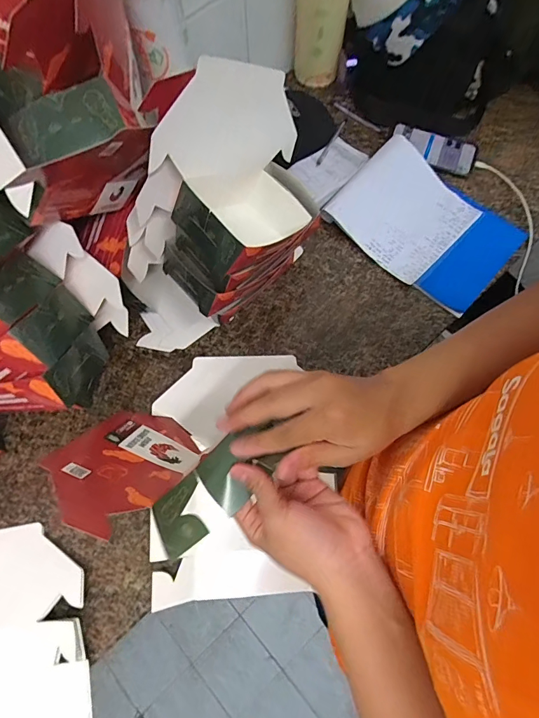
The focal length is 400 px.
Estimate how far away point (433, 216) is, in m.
0.71
